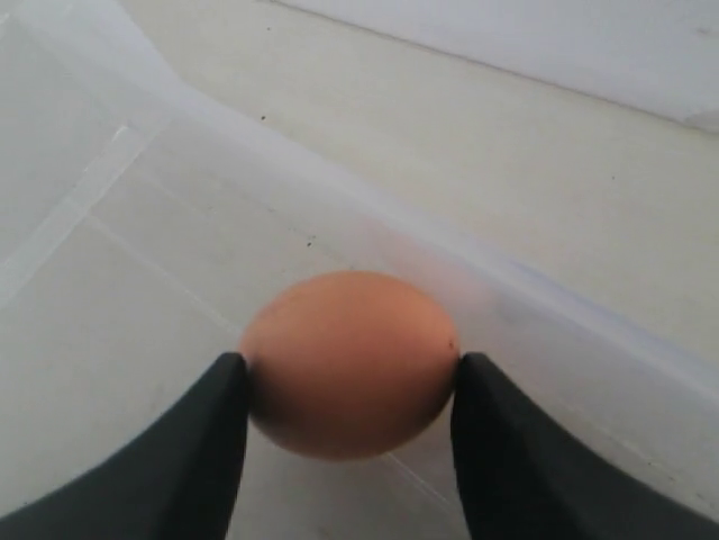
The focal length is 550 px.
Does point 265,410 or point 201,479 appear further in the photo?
point 265,410

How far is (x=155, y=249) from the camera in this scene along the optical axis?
7.64 inches

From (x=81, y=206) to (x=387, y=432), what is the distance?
156mm

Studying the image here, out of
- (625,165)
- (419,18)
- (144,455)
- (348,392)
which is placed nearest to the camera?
(144,455)

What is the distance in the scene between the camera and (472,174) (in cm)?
17.5

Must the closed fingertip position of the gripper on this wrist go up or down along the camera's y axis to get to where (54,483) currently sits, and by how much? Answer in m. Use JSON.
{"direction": "down", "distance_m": 0.038}

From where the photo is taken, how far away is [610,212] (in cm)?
15.8

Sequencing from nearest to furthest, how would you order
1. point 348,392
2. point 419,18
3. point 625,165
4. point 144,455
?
point 144,455 < point 348,392 < point 625,165 < point 419,18

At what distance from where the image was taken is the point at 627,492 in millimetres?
70

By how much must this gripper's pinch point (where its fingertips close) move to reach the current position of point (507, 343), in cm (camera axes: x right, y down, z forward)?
(4.1, -0.6, 3.0)

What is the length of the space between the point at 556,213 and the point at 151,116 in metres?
0.16

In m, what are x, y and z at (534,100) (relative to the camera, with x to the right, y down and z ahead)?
(0.057, -0.047, 0.180)

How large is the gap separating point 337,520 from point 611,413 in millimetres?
73

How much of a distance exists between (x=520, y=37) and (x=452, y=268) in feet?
0.26

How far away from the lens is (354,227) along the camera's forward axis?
0.18 metres

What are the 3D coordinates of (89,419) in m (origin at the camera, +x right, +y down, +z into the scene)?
(-0.082, 0.053, 0.171)

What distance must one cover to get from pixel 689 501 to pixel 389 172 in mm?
119

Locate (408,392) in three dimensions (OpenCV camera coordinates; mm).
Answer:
(10, 30, 115)

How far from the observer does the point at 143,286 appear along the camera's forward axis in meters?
0.19

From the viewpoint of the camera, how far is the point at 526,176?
6.68 inches

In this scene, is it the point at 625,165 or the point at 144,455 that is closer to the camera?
the point at 144,455

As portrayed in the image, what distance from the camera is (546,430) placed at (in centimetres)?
8.7

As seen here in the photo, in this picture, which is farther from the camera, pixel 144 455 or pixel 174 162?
pixel 174 162

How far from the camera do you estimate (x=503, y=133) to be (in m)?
0.18

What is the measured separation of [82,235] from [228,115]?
7.0 centimetres

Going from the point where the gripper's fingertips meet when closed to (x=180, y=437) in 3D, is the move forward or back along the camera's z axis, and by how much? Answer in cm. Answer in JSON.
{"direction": "back", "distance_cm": 3.8}

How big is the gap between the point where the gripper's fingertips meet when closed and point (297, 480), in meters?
0.04
